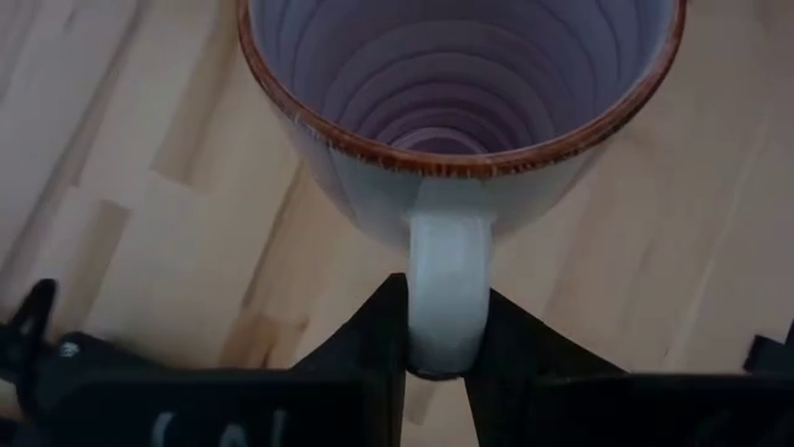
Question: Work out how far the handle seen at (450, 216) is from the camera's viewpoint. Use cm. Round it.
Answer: Looks like 8 centimetres.

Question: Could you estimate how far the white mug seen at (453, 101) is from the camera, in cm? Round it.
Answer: Around 14 centimetres.

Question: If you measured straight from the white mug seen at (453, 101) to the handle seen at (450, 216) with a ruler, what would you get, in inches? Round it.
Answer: I'd say 3 inches.

